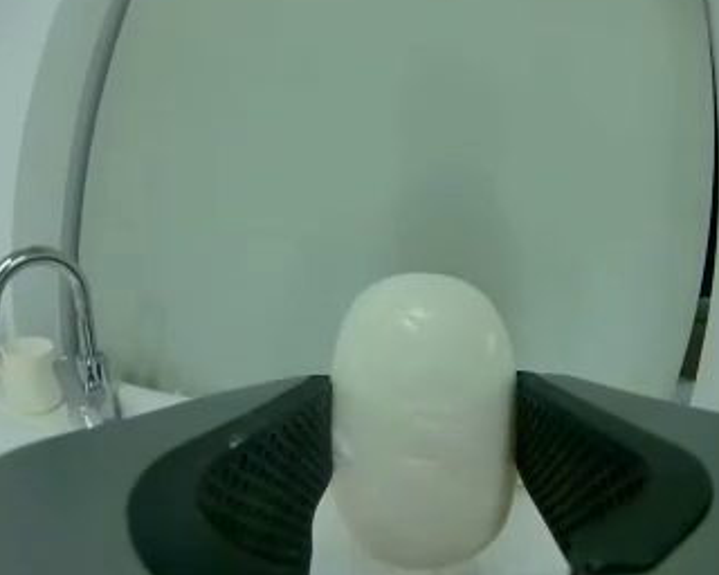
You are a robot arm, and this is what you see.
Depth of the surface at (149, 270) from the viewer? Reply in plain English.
The camera sees the surface at (149, 270) at a depth of 70.1 centimeters.

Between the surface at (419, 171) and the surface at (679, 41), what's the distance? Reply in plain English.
Measured in 3D, the distance from the surface at (419, 171) to the surface at (679, 41) is 92.5 centimeters.

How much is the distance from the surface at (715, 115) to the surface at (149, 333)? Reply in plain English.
The estimated distance from the surface at (149, 333) to the surface at (715, 115) is 165.1 centimeters.

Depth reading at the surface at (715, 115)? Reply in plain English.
Looking through the camera, the surface at (715, 115) is about 59.2 centimeters away.

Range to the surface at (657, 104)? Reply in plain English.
The depth at the surface at (657, 104) is 59.1 centimeters.

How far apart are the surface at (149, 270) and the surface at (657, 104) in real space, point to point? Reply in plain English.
In the real scene, the surface at (149, 270) and the surface at (657, 104) are separated by 130.9 centimeters, point to point.

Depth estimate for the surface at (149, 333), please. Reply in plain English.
The surface at (149, 333) is at a depth of 72.9 centimeters.

